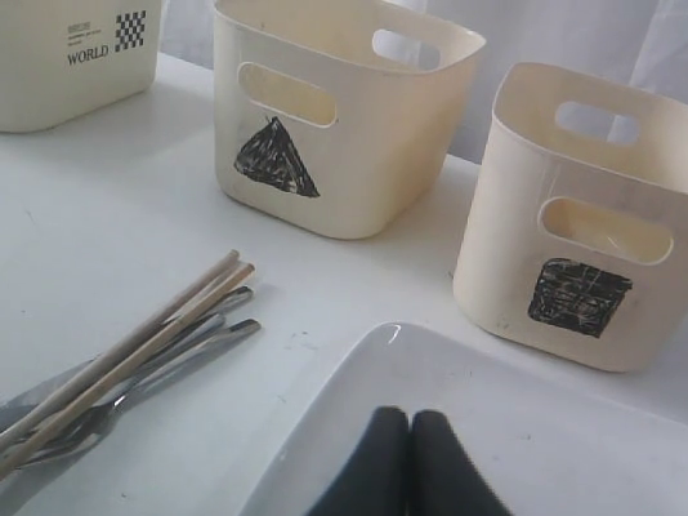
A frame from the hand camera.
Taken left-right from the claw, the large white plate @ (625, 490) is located 0.12 metres right.
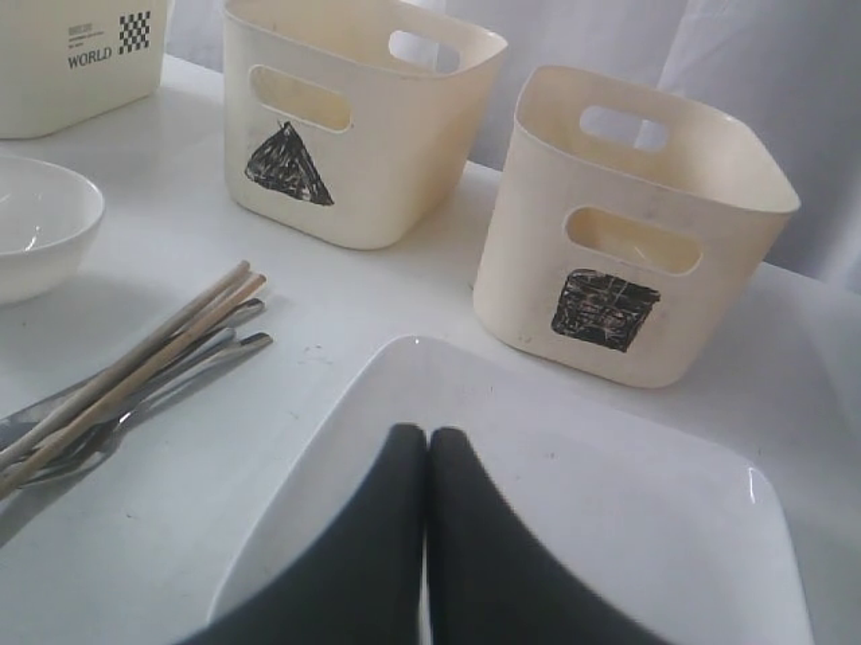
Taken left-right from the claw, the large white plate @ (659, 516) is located 0.13 metres right.
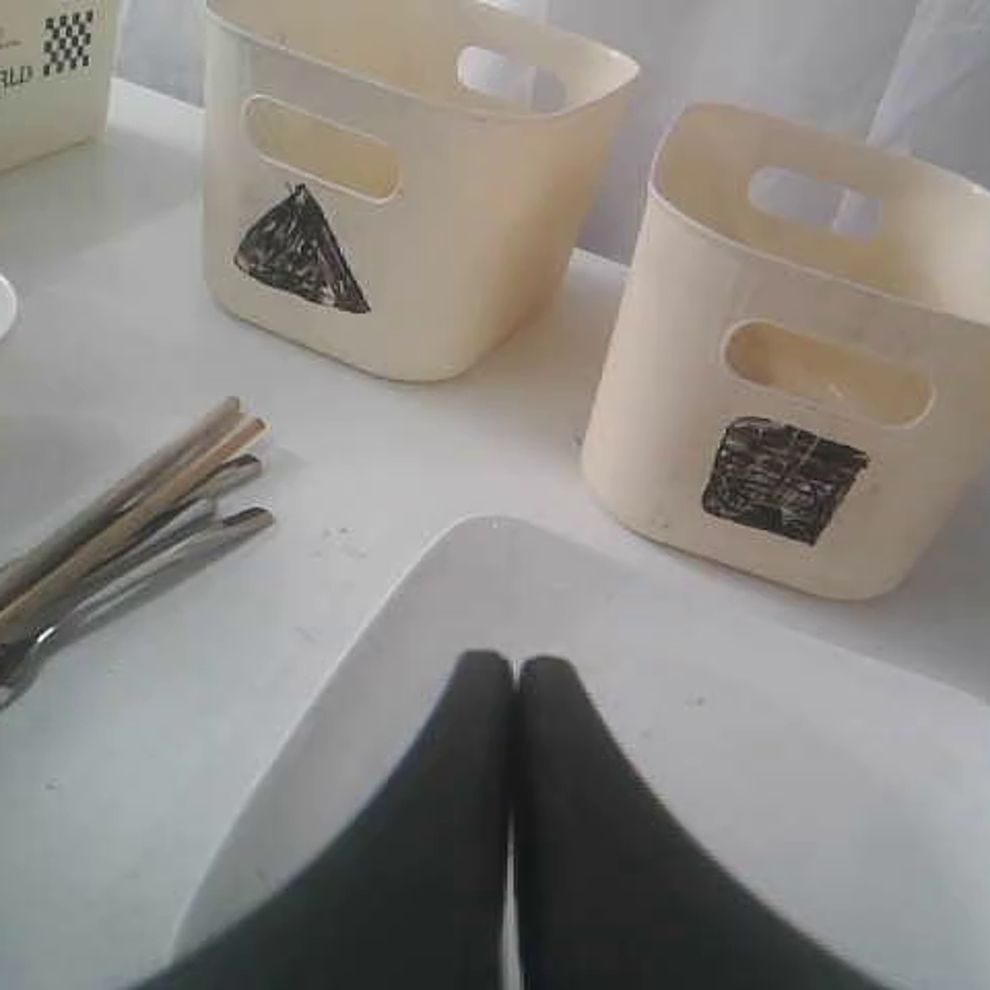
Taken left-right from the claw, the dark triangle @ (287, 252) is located 0.11 metres left.
